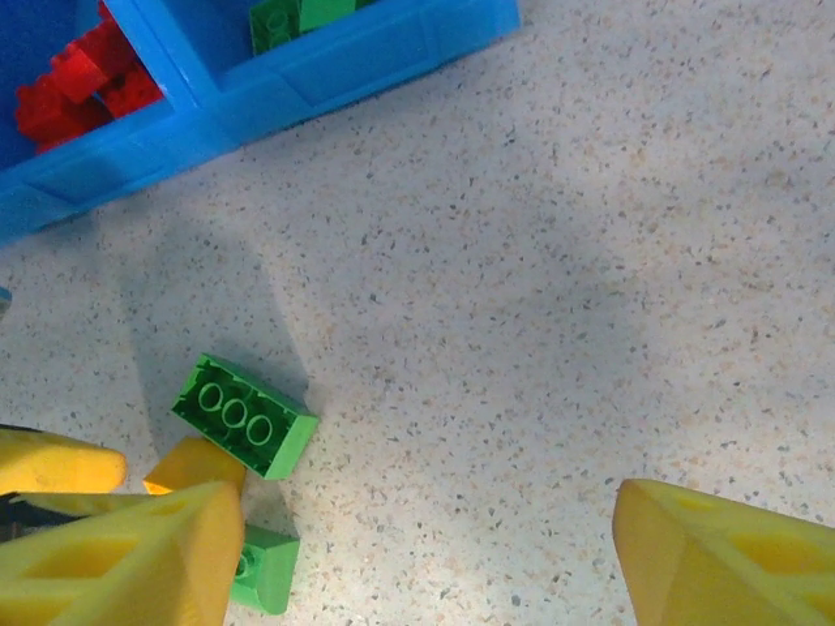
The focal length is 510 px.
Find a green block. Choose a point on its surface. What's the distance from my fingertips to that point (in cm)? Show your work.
Where the fingertips would meet: pixel (427, 507), depth: about 9.3 cm
Green block: pixel (262, 427), depth: about 23.4 cm
Forward = object depth - fingertip depth = 23.4 - 9.3 = 14.1 cm
Right of the fingertips: about -7.3 cm
Down from the fingertips: about 1.5 cm
Total distance = sqrt(forward^2 + right^2 + down^2) = sqrt(14.1^2 + (-7.3)^2 + 1.5^2) = 15.9 cm
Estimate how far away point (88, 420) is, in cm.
28.4
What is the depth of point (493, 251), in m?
0.24
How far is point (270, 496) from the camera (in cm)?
24.0
